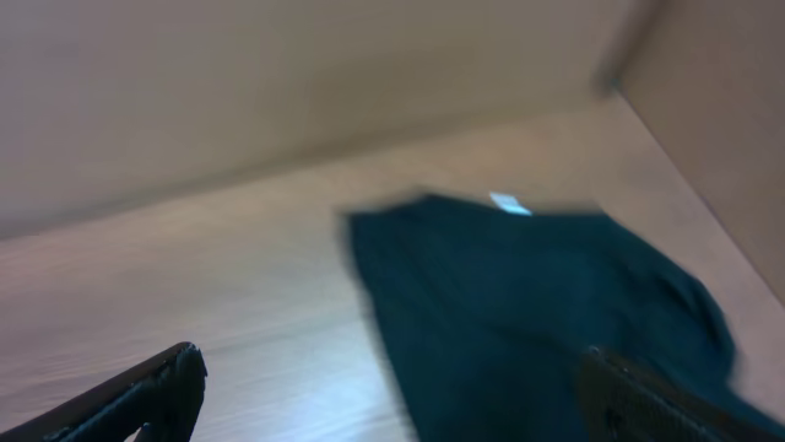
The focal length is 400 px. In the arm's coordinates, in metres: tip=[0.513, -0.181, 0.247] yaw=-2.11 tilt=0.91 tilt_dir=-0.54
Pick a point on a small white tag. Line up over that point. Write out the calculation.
Small white tag: pixel (505, 201)
Where the gripper would land: (387, 407)
Gap right in the picture ≈ 0.117 m
Gap up in the picture ≈ 0.190 m
Picture right, in the arm's axes = (cos(yaw), sin(yaw)) = (cos(-2.11), sin(-2.11)) = (-0.513, -0.858)
Picture up, in the arm's axes = (-sin(yaw), cos(yaw)) = (0.858, -0.513)
Move = gap right · picture right + gap up · picture up = 0.117 · (-0.513, -0.858) + 0.190 · (0.858, -0.513) = (0.103, -0.198) m
New position = tip + move = (0.513, -0.181) + (0.103, -0.198) = (0.616, -0.379) m
Length of the move = √(0.103² + (-0.198)²) = 0.223 m
Lined up to begin with (within 0.02 m)? 0.223 ≥ 0.02, so no
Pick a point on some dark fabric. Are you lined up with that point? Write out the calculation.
Dark fabric: pixel (503, 289)
Where the gripper would land: (387, 407)
Gap right in the picture ≈ 0.103 m
Gap up in the picture ≈ 0.098 m
Picture right, in the arm's axes = (cos(yaw), sin(yaw)) = (cos(-2.11), sin(-2.11)) = (-0.513, -0.858)
Picture up, in the arm's axes = (-sin(yaw), cos(yaw)) = (0.858, -0.513)
Move = gap right · picture right + gap up · picture up = 0.103 · (-0.513, -0.858) + 0.098 · (0.858, -0.513) = (0.031, -0.139) m
New position = tip + move = (0.513, -0.181) + (0.031, -0.139) = (0.544, -0.320) m
Length of the move = √(0.031² + (-0.139)²) = 0.142 m
Lined up (within 0.02 m)? 0.142 ≥ 0.02, so no
